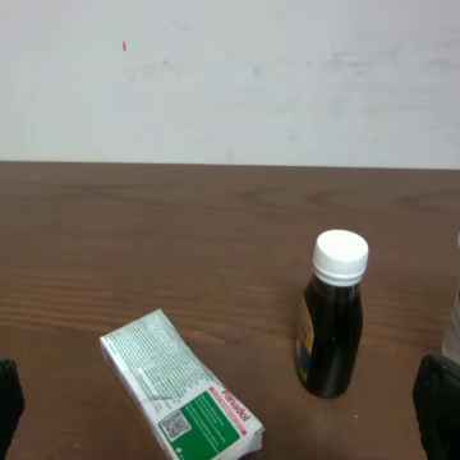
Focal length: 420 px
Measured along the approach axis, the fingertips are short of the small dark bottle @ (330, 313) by 12.6 cm.
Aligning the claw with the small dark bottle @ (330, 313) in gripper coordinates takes 7.2 cm to the right and 7.8 cm down.
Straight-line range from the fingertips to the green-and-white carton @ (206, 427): 15.3 cm.
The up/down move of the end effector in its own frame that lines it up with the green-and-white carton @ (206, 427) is 12.6 cm down.
